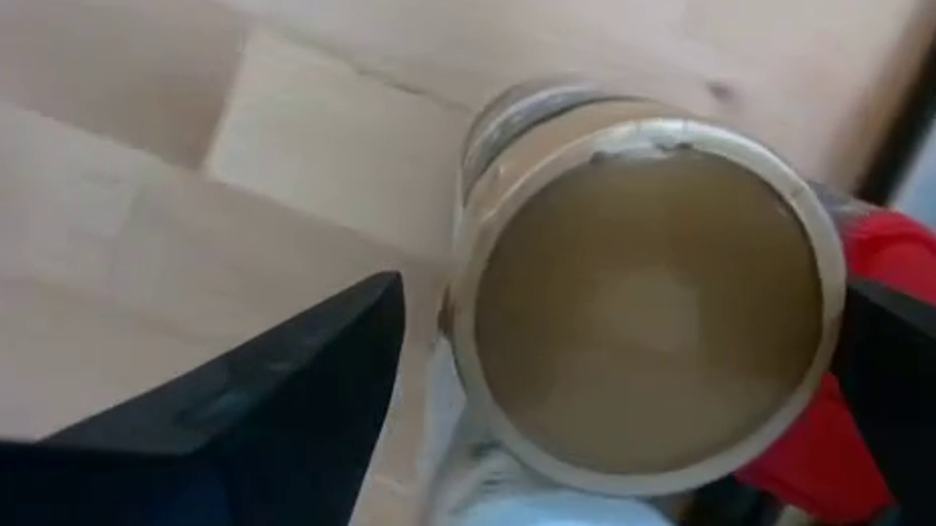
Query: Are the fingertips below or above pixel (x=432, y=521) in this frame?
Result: above
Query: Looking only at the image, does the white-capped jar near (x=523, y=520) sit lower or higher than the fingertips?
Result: lower
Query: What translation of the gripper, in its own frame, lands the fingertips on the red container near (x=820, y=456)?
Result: 44 millimetres to the right, 46 millimetres down, 14 millimetres forward
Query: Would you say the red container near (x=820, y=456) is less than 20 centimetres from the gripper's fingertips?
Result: yep
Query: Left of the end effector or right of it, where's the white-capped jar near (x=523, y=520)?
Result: left
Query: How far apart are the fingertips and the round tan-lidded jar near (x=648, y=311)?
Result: about 8 millimetres
